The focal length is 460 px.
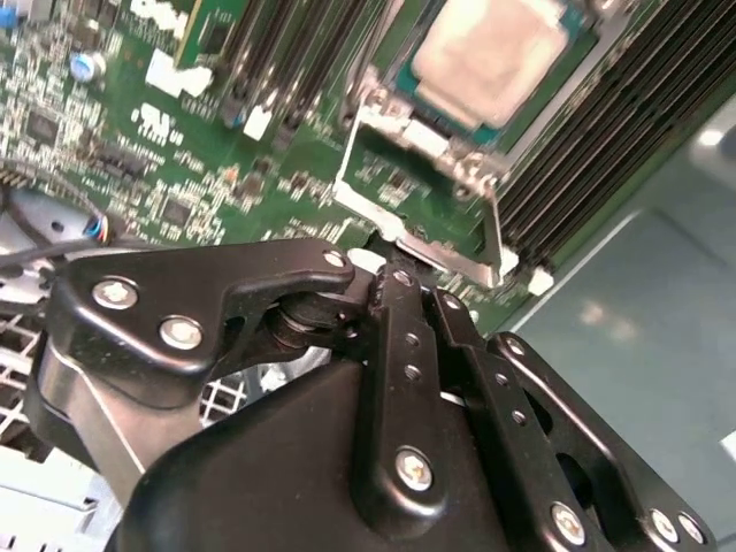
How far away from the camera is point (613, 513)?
0.084 m

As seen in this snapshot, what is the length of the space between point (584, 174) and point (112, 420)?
18.7cm

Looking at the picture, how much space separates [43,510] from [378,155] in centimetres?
19.6

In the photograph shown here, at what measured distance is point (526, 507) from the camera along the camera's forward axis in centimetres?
6.5

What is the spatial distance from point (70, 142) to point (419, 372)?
17.7 cm

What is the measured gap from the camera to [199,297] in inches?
3.08

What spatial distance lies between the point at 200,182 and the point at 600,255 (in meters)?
0.175

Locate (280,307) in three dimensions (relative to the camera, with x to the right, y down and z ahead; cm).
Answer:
(-2.0, 0.8, 10.8)

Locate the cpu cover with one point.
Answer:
(431, 246)

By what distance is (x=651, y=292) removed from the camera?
0.548 feet

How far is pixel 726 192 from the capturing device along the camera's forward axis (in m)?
0.158

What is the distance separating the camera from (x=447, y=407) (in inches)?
3.54

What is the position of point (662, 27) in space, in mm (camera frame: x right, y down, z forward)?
(104, -87, 158)

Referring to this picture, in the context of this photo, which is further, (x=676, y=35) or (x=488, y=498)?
(x=676, y=35)

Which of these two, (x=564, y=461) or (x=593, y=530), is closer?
(x=593, y=530)

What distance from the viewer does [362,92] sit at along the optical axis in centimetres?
16.7

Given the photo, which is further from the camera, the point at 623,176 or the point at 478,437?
the point at 623,176

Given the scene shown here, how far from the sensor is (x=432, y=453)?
0.066m
